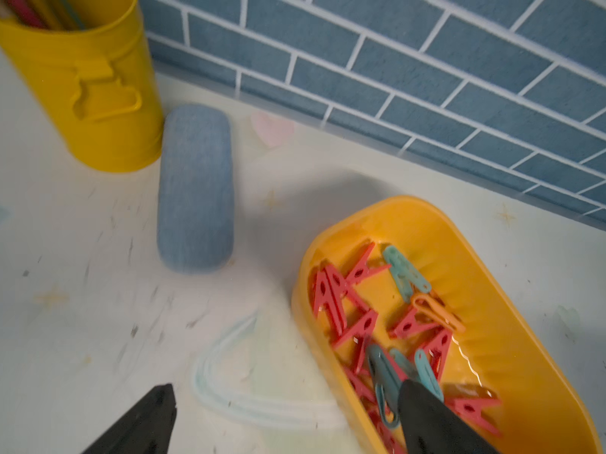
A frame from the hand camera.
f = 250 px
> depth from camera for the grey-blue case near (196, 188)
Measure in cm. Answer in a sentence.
Measured from the camera, the grey-blue case near (196, 188) is 20.8 centimetres away.
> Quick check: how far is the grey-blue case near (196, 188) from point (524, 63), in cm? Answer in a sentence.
The Euclidean distance from the grey-blue case near (196, 188) to point (524, 63) measures 34.1 centimetres.
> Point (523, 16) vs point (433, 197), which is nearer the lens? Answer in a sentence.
Comparing how far point (523, 16) and point (433, 197) are from the camera, the nearer is point (523, 16).
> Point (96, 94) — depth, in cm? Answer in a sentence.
The scene depth at point (96, 94) is 16.8 centimetres.
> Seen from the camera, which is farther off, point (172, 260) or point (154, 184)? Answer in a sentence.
As for point (172, 260) and point (154, 184), the farther away is point (154, 184).
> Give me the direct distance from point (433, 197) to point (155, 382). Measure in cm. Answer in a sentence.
distance from point (433, 197) to point (155, 382) is roughly 35.7 centimetres
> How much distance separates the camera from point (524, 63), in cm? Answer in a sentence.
The scene depth at point (524, 63) is 28.1 centimetres.
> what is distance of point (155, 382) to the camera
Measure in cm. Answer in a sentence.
Point (155, 382) sits 17.5 centimetres from the camera.
